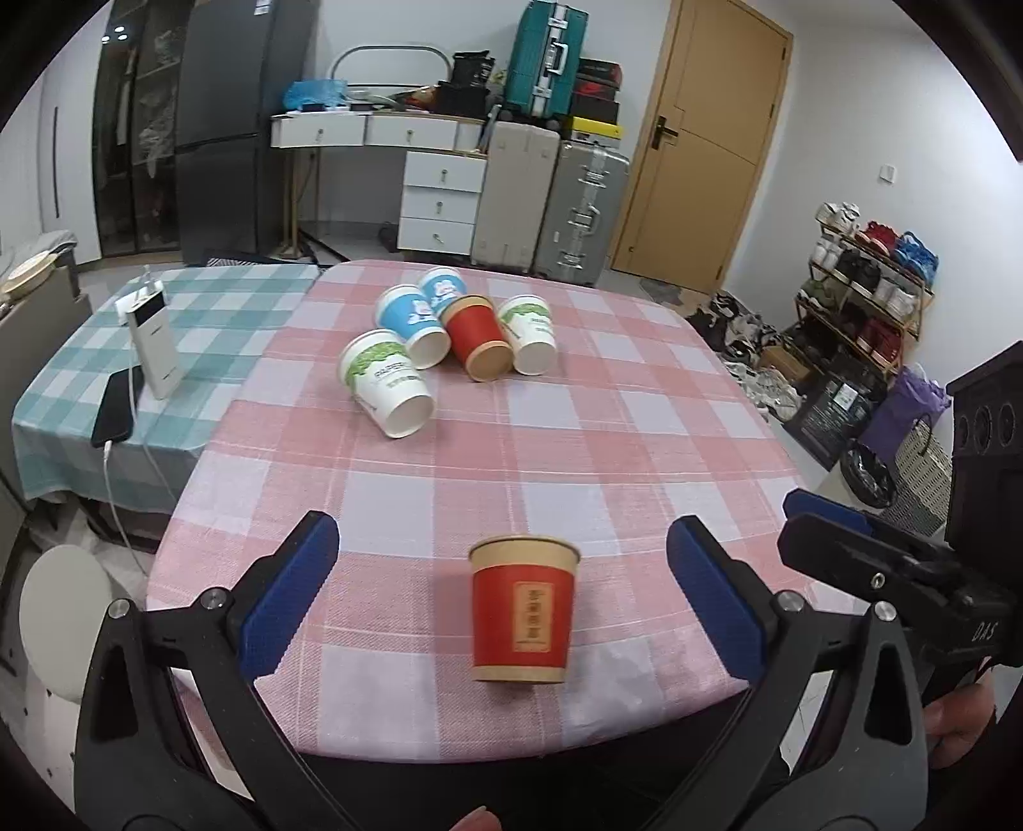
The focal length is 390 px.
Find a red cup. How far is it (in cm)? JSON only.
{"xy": [481, 347], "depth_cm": 41.4}
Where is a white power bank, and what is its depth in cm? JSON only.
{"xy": [165, 365], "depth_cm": 41.5}
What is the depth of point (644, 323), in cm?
67.8
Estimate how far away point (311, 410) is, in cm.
35.9
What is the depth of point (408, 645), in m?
0.215
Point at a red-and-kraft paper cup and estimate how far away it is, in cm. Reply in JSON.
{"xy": [523, 578], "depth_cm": 20.4}
